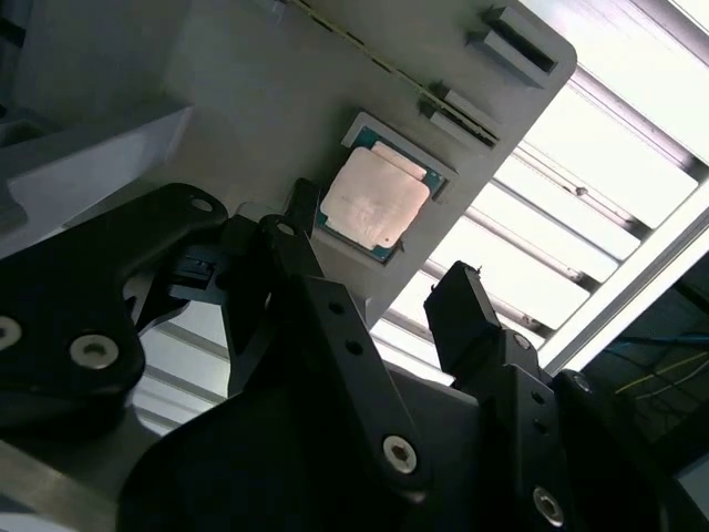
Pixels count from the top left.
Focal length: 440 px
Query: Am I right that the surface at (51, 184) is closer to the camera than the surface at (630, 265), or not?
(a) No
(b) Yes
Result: b
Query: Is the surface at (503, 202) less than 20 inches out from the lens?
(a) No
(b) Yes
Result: b
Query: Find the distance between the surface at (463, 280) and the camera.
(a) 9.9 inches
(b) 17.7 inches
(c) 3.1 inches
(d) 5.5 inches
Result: d
